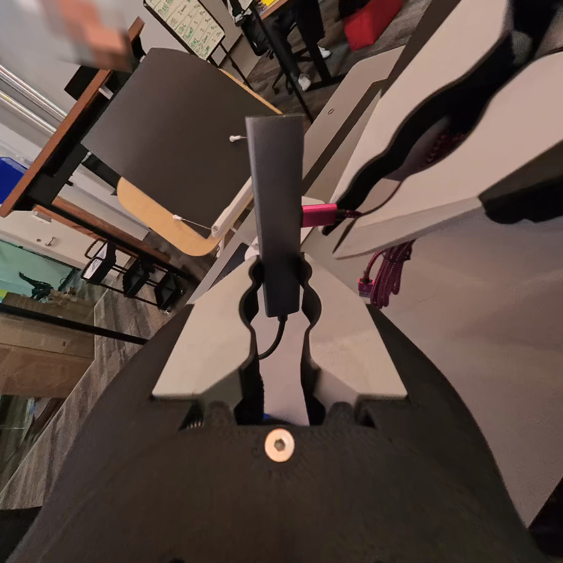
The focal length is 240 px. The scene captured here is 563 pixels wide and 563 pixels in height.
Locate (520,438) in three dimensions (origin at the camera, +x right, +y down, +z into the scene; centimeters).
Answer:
(24.3, 16.0, 24.0)

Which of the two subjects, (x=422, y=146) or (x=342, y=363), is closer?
(x=342, y=363)

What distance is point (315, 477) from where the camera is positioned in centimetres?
4.5

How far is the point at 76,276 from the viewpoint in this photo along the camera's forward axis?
4.94m

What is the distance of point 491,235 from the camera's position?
0.33 m

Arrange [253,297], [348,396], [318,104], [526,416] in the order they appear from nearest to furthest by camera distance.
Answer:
1. [348,396]
2. [253,297]
3. [526,416]
4. [318,104]

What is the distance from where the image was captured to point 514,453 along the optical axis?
23.8 cm

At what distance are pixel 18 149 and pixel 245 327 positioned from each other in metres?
4.23

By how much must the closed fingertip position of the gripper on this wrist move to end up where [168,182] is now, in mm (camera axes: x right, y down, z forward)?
(-227, -183, 321)

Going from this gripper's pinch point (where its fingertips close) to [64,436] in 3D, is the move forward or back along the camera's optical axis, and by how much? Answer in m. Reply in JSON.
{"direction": "forward", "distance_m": 2.311}

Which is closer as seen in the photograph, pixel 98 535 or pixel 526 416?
pixel 98 535

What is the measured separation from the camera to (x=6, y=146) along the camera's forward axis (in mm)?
2624

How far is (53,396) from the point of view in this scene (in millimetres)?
2724

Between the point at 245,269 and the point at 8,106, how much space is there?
15.497 feet

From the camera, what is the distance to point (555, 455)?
0.733 feet

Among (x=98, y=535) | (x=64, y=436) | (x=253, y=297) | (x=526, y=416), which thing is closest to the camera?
(x=98, y=535)

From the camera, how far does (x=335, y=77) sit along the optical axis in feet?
7.30

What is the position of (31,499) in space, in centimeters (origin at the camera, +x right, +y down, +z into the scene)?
(-243.8, 212.7, 230.4)

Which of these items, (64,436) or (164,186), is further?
(64,436)

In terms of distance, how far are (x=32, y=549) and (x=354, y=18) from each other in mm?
3127

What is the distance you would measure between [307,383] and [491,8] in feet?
0.45

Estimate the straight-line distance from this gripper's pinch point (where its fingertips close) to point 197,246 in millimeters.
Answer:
369

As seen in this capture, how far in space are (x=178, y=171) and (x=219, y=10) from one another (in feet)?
15.68

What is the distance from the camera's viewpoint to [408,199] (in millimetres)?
92

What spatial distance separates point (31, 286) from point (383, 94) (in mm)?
6131

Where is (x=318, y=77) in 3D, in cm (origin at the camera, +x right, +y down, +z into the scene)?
(38.6, -216.2, 250.0)

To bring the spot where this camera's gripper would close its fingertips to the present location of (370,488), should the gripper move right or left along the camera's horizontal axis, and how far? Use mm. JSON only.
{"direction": "right", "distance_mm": 16}
